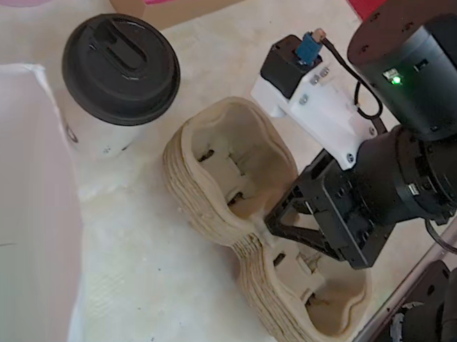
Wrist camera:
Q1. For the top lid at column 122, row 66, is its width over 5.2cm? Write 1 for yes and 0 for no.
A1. 1

